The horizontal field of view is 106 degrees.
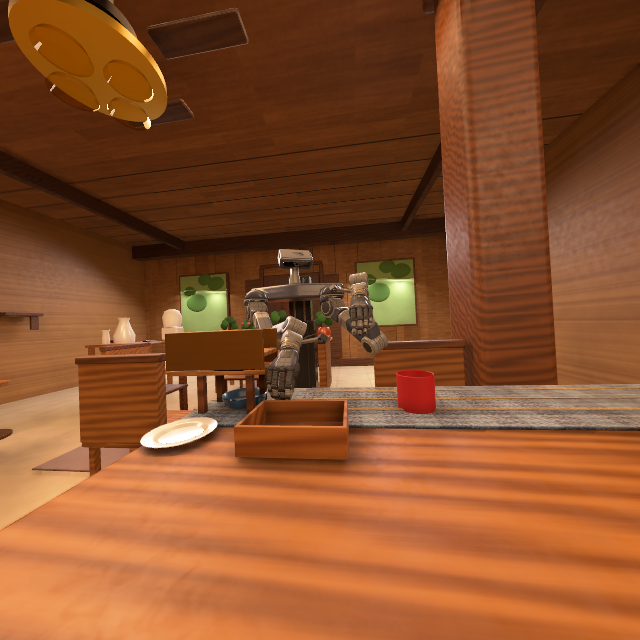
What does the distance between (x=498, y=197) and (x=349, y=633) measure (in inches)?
60.72

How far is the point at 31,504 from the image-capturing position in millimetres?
1442

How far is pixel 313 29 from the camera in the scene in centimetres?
176.2

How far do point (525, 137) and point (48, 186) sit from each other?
5.116m

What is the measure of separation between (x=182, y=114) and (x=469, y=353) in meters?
2.706

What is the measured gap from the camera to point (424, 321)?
17.814ft

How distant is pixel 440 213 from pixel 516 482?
5.655 metres

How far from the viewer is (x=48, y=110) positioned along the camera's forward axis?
230.3cm

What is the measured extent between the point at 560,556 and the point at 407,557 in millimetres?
160

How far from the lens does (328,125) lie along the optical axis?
8.606 feet

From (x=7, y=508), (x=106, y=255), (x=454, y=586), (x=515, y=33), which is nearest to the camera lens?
(x=454, y=586)

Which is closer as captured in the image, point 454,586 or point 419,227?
point 454,586

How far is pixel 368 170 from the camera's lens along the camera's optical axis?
3435 mm

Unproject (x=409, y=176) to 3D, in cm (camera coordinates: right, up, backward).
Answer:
(136.5, 218.9, -362.3)

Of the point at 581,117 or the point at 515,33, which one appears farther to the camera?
the point at 581,117

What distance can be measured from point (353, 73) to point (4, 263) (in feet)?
18.587

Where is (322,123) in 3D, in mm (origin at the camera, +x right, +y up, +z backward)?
(27, 2145, -2593)

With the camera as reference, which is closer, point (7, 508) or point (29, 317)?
point (7, 508)

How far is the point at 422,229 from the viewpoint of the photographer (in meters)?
5.120

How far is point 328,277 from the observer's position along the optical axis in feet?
18.402

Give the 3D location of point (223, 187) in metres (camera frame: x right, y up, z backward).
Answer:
(-1.500, 2.059, -3.692)

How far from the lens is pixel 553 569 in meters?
0.239

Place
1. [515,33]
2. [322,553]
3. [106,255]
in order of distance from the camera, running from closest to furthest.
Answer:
[322,553], [515,33], [106,255]
